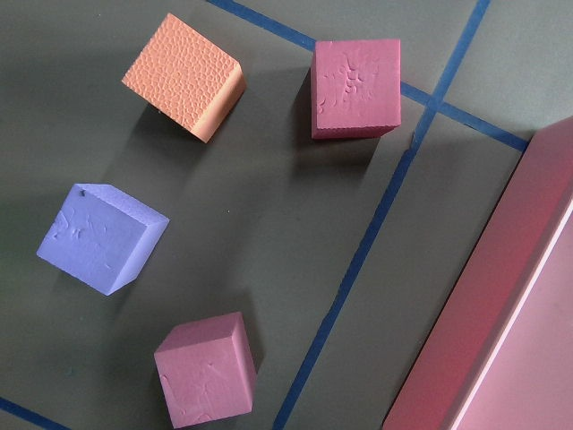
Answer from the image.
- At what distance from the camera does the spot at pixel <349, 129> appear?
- I'd estimate 30.6 centimeters.
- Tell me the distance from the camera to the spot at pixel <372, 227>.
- It's 35.7 centimeters away.
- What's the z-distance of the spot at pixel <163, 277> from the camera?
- Around 35.9 centimeters.
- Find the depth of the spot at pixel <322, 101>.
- The depth is 29.6 centimeters.
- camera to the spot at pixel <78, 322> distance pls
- The camera is 36.0 centimeters from the spot at pixel <78, 322>.
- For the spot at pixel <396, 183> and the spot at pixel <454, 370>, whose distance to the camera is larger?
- The spot at pixel <396, 183>.
